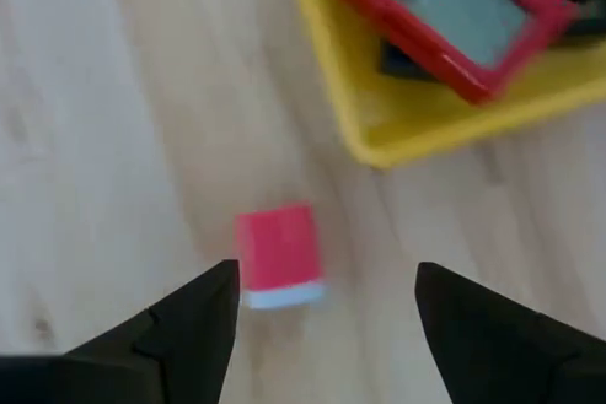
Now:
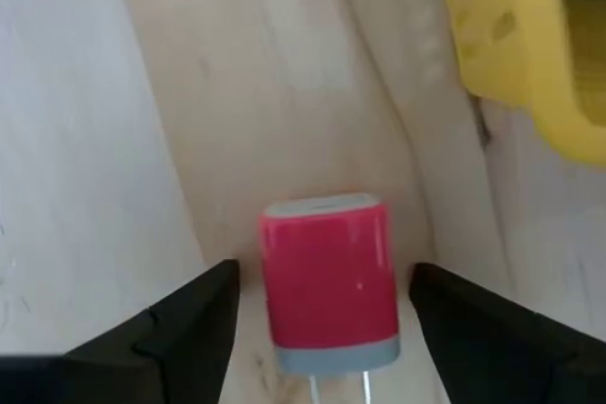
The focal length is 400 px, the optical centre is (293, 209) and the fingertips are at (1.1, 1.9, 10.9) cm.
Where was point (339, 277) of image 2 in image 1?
[286, 249]
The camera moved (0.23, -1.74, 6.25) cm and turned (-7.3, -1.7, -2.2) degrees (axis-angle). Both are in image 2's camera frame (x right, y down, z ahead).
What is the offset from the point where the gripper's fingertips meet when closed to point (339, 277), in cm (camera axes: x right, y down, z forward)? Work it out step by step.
Match in image 1: (286, 249)
Lens distortion: small
Corrected for the turn = (286, 249) rotated by (7.3, 1.7, 2.2) degrees = (297, 198)
Parallax in y = 198 − 277 = -79 px
Pixels from centre = 198 − 209 = -11 px
Depth = (focal length × move down − pixels from centre × move ahead) / parallax = (400 × (-1.74) − (-11) × 6.25) / (-79) = (-696 − (-68.75)) / (-79) = -627.25 / (-79) = 7.9 cm
Right of the camera = (x − centre x) × depth / focal length = (339 − 293) × 7.9 / 400 = 0.9 cm
Down from the camera = (y − centre y) × depth / focal length = (277 − 209) × 7.9 / 400 = 1.3 cm
Offset = (right, down, depth) − fingertips = (0.9, 1.3, 7.9) − (1.1, 1.9, 10.9) = (-0.2, -0.6, -3.0) cm
Is that point where the fingertips would close? maybe
